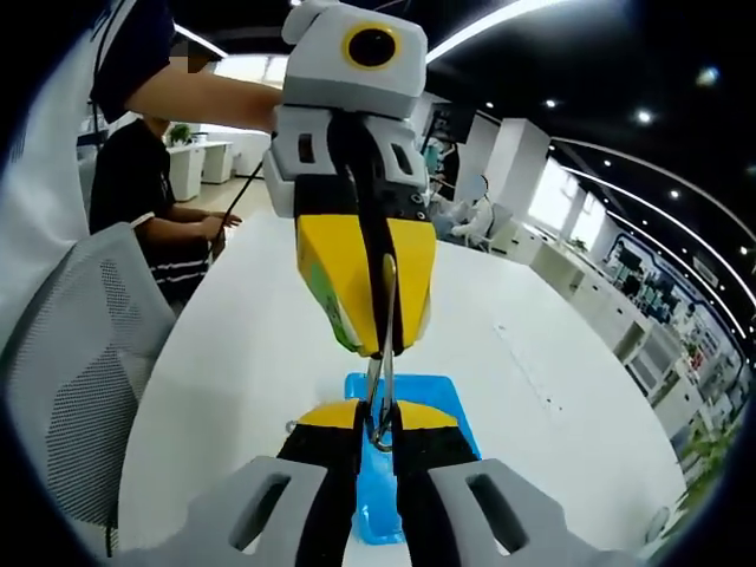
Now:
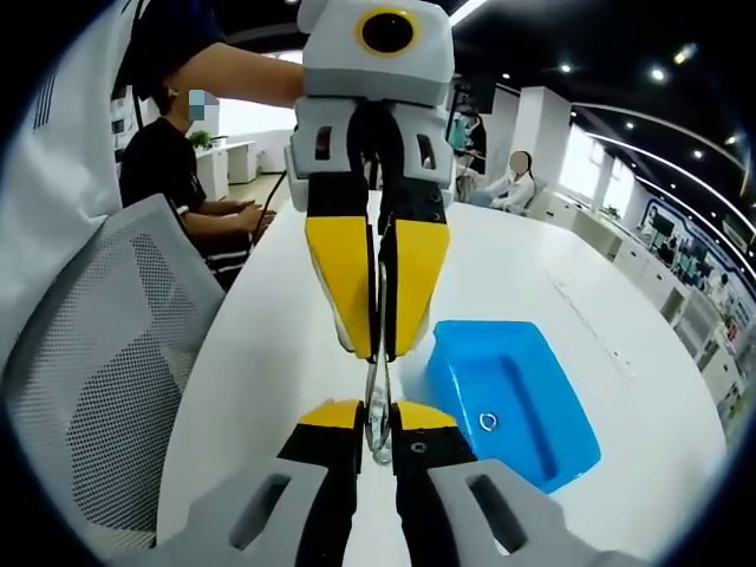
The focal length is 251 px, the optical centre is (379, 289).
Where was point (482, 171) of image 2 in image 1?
[450, 198]
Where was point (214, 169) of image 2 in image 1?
[189, 166]
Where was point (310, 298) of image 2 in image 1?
[247, 330]
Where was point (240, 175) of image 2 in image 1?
[214, 175]
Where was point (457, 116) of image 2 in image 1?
[432, 142]
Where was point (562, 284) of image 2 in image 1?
[505, 326]
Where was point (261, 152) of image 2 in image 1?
[238, 154]
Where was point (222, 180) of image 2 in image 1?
[196, 178]
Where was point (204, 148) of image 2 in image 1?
[184, 142]
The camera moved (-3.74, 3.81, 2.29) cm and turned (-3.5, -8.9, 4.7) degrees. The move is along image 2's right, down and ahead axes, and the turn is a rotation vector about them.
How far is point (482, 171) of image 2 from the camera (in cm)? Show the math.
Match in image 1: (450, 198)
Lens distortion: too large to triangulate
Estimated depth ≈ 225.8 cm
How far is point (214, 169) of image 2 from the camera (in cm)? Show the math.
Match in image 1: (189, 166)
Lens distortion: too large to triangulate
Estimated depth ≈ 244.0 cm
